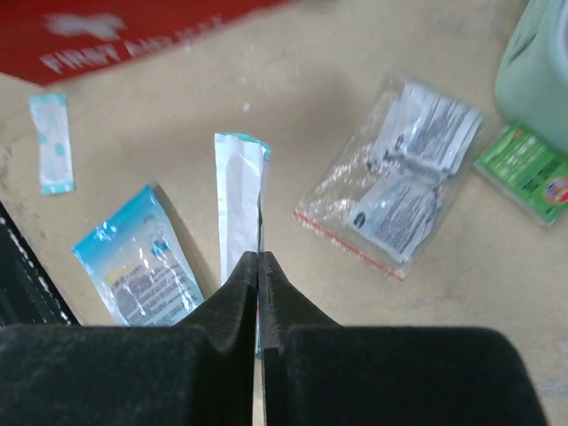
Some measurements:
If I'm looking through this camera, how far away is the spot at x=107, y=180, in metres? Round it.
About 0.32 m

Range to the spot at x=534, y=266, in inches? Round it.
About 10 in

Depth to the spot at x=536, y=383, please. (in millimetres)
About 249 mm

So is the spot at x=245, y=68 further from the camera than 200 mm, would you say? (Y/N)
Y

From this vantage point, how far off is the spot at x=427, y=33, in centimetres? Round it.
About 27 cm

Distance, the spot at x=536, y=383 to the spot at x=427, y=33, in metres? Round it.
About 0.24 m

